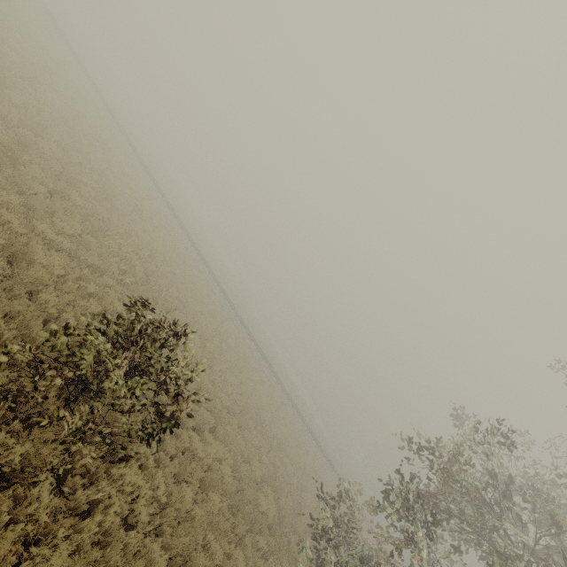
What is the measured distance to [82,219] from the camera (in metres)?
11.6

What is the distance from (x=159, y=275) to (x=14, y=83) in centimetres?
1027

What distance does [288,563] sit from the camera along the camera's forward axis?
10.9 metres

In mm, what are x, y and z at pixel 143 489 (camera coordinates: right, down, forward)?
(-3084, 4524, 6227)

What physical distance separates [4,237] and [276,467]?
1573 centimetres

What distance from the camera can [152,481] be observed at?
6.71 metres

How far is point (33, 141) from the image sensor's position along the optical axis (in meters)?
10.6

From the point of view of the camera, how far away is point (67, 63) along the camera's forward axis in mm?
25344

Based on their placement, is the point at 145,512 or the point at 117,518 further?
the point at 145,512

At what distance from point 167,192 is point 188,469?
34.8 meters

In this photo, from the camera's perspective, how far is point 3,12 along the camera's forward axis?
16.2m

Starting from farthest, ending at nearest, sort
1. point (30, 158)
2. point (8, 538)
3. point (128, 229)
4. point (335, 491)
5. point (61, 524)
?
1. point (335, 491)
2. point (128, 229)
3. point (30, 158)
4. point (61, 524)
5. point (8, 538)

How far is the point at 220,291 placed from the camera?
29594 mm

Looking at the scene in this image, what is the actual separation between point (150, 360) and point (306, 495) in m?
16.9

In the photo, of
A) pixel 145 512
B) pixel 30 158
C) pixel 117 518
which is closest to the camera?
pixel 117 518

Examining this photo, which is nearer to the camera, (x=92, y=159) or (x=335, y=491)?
(x=92, y=159)

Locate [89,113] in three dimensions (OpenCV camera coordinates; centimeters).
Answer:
(-1520, -1332, 2227)

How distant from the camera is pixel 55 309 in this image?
7.05 metres

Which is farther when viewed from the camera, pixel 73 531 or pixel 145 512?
pixel 145 512

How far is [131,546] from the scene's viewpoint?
545 centimetres
